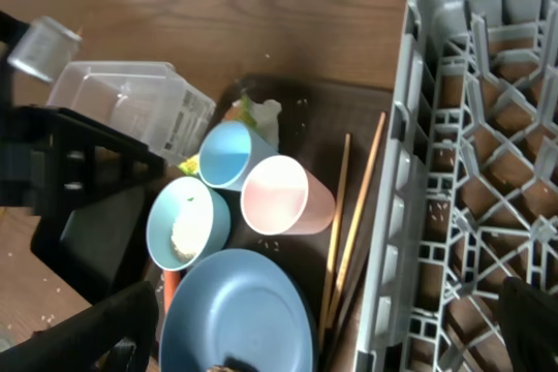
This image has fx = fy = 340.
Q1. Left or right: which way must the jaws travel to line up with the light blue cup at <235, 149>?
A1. left

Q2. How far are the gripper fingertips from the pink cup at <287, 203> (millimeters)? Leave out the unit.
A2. 259

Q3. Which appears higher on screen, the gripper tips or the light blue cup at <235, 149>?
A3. the light blue cup at <235, 149>

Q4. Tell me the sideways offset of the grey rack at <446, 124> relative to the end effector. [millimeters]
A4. right: 116

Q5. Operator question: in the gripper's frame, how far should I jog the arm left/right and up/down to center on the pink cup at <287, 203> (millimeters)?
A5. left: 43, then down: 92

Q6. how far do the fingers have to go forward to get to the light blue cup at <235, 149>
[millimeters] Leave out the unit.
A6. 305

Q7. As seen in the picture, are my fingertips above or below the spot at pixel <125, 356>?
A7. above

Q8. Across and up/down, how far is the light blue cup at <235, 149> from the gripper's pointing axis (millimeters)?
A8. left: 111, then down: 56

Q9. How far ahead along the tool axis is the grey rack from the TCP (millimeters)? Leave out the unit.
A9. 255

